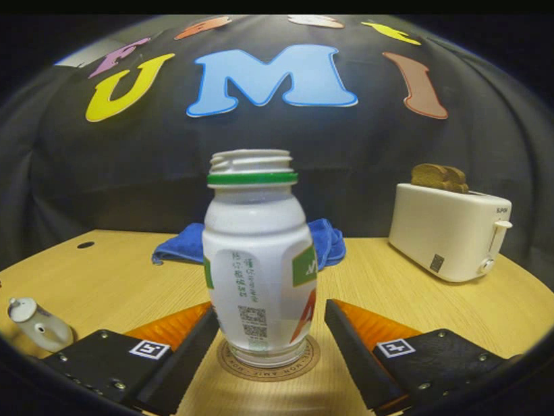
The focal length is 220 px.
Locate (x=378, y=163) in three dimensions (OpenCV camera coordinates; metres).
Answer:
(0.225, -0.121, 0.452)

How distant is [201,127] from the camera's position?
46.8 centimetres

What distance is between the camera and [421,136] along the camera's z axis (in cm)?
42.2

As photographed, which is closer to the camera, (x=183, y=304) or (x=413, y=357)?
(x=413, y=357)

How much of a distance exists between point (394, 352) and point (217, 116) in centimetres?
53.1

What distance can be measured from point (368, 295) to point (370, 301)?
15mm

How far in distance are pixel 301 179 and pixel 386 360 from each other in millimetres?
446

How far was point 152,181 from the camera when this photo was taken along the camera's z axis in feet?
1.70

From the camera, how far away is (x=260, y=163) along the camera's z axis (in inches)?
3.69

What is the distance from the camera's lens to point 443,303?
0.632ft

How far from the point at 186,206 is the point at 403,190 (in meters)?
0.49

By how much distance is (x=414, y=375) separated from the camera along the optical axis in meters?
0.04

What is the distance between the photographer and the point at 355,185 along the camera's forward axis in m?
0.47

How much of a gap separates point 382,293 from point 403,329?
176mm

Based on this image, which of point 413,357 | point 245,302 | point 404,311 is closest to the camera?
point 413,357

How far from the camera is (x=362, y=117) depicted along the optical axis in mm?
430

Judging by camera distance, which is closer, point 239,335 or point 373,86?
point 239,335

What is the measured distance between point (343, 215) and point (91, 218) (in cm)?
79.5

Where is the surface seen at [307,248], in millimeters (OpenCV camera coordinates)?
(14, 20, 100)

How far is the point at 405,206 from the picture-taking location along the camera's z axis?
0.35 metres

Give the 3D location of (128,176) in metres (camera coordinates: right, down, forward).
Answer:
(-0.409, -0.119, 0.520)

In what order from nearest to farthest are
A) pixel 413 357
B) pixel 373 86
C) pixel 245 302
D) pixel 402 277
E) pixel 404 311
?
pixel 413 357 < pixel 245 302 < pixel 404 311 < pixel 402 277 < pixel 373 86

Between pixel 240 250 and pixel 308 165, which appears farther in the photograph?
pixel 308 165
